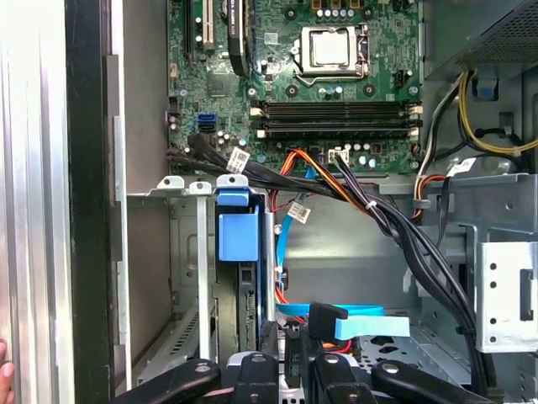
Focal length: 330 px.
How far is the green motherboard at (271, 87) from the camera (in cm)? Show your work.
Real size ≈ 24.5 cm
Edge pixels: (169, 87), (419, 87)
Apparent size = 419 - 169 = 250 px
Distance = focal length · real size / apparent size = 330 · 24.5 / 250 = 32.3 cm
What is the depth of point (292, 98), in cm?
32.5
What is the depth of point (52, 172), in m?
0.34
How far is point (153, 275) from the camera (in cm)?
28.3
